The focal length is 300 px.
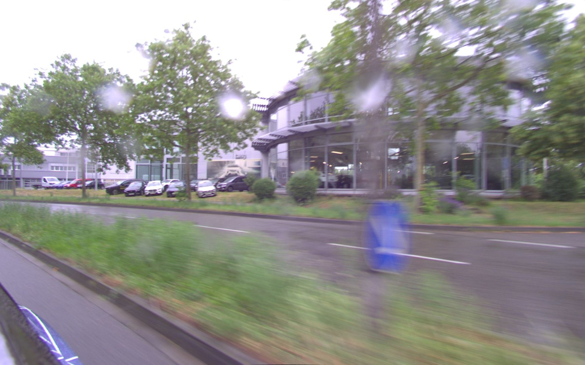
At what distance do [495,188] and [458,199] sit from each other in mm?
9812

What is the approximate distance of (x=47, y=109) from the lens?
25.8 meters

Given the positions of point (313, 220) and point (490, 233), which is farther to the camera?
point (313, 220)

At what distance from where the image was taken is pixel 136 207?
20301mm

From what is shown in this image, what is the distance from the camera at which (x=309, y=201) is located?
66.6ft

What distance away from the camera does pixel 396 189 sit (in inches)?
758

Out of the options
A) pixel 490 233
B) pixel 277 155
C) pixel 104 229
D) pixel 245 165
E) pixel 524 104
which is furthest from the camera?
pixel 245 165

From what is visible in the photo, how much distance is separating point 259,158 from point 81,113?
20014mm

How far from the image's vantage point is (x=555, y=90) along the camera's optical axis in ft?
27.9

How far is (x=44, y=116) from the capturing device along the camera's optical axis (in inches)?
1015

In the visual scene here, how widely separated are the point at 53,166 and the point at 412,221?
3482 inches

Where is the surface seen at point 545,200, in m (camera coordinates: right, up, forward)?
(16.95, -1.22, 20.01)

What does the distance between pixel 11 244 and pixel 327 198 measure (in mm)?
17052

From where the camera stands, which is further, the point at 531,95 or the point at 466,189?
the point at 466,189

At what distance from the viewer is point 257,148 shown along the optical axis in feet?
129

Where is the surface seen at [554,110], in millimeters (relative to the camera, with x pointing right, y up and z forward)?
(12663, 3270, 14415)

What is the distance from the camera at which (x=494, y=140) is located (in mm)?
27099

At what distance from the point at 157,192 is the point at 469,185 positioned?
29395 millimetres

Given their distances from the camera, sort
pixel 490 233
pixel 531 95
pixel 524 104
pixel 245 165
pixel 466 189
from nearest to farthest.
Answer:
pixel 490 233, pixel 531 95, pixel 524 104, pixel 466 189, pixel 245 165

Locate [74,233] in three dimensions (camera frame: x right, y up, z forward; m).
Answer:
(-5.68, -1.35, 8.07)

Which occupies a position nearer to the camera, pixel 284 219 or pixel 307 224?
pixel 307 224

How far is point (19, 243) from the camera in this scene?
24.3 ft

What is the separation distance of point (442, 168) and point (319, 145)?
29.9m
